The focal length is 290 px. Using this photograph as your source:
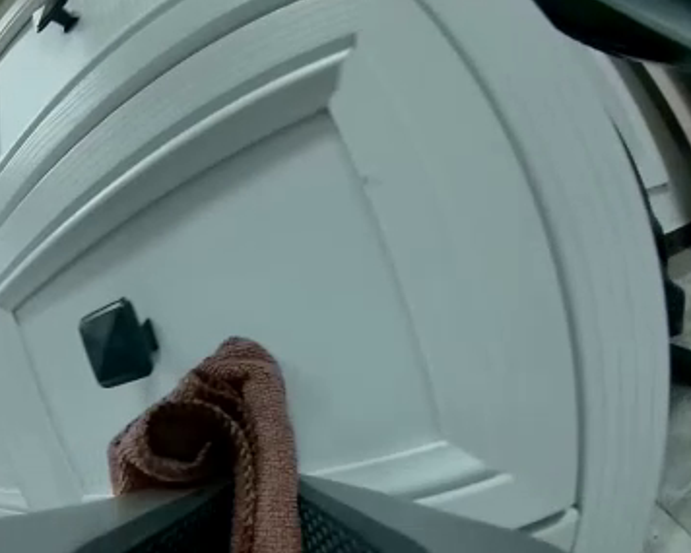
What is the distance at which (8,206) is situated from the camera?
0.326ft

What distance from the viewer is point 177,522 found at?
47mm

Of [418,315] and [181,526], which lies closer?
[181,526]

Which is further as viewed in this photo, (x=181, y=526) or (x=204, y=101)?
(x=204, y=101)

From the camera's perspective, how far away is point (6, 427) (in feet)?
0.31

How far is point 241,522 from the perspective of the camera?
6.5 cm

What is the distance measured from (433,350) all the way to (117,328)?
110 millimetres

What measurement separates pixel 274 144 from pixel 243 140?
0.01 metres

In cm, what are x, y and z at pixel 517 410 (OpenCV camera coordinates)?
(6.3, 4.4, 9.4)

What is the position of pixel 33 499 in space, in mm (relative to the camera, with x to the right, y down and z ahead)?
(-217, 155, 93)

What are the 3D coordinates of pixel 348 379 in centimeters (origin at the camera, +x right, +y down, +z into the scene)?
(0.2, 3.5, 9.7)

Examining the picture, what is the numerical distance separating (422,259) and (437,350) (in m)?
0.03

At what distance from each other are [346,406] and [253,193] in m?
0.08

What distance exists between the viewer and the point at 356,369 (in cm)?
9.7

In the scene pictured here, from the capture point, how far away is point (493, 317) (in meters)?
0.10

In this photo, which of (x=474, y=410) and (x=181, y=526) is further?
(x=474, y=410)

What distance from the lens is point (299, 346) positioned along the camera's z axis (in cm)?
9.8

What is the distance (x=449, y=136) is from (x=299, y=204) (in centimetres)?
5.4

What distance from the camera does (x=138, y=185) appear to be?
0.318 ft

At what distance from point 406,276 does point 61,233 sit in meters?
0.15

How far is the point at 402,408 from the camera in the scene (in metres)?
0.10
